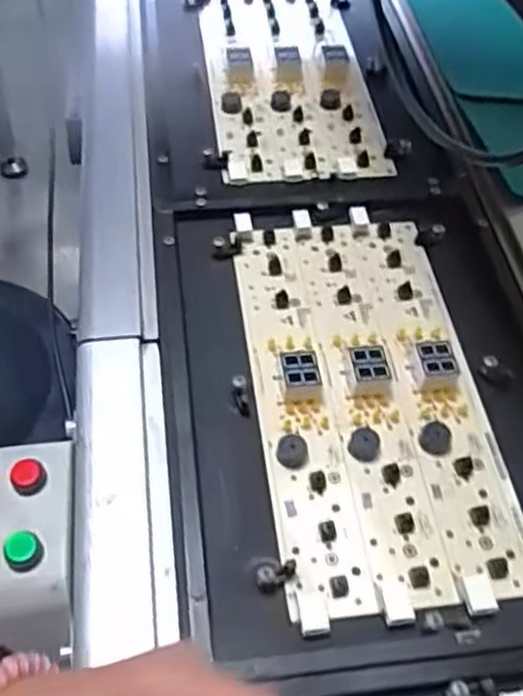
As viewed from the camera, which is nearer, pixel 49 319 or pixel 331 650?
pixel 331 650

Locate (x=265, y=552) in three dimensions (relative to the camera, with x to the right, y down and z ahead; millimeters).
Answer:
(2, 104, 367)

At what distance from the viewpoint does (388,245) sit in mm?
497

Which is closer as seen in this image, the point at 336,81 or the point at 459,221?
the point at 459,221

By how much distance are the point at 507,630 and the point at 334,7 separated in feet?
1.84

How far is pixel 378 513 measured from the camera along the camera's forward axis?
384mm

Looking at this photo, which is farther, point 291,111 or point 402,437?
point 291,111

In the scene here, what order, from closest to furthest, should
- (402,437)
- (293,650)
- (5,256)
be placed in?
1. (293,650)
2. (402,437)
3. (5,256)

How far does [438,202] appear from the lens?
51.2cm

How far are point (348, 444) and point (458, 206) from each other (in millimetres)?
206

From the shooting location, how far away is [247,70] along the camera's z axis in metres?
0.59

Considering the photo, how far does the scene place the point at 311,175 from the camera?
20.79 inches

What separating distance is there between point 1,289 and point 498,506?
64.4 centimetres

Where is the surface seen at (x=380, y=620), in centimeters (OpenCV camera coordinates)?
(5.7, 13.0, 35.1)

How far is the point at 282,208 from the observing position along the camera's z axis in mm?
504

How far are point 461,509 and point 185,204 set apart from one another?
269 mm

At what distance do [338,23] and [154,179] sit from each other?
27.5 centimetres

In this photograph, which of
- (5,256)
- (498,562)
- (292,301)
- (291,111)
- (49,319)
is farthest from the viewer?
(5,256)

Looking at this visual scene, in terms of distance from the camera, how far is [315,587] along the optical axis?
358 mm

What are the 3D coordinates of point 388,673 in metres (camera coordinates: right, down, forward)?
(0.057, 0.146, 0.330)

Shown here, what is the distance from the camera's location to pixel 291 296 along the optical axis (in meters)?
0.46

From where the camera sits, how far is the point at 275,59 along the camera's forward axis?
60.7cm

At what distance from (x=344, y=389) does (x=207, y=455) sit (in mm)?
91
